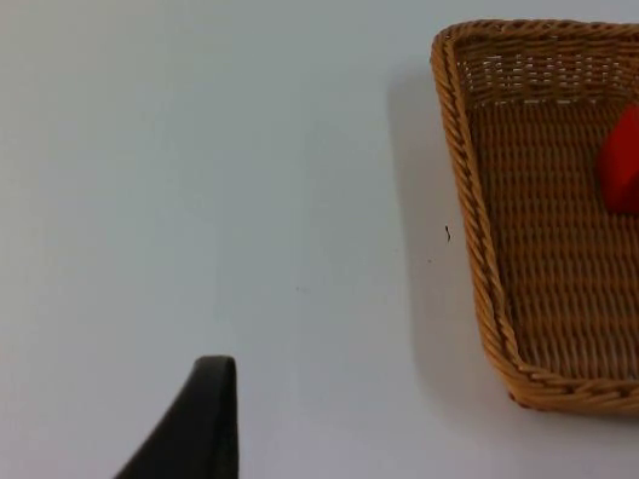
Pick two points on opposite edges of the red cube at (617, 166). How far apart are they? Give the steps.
Real size ≈ 5.8 cm
Opposite edges: (617, 122), (617, 212)
Apparent size = 212 - 122 = 90 px
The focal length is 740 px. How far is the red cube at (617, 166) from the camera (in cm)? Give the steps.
Depth = focal length · real size / apparent size = 740 · 5.8 / 90 = 47.7 cm
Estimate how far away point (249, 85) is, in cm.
59.7
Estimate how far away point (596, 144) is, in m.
0.527
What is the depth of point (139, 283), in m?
0.474
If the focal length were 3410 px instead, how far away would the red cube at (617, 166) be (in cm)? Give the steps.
Depth = focal length · real size / apparent size = 3410 · 5.8 / 90 = 219.8 cm
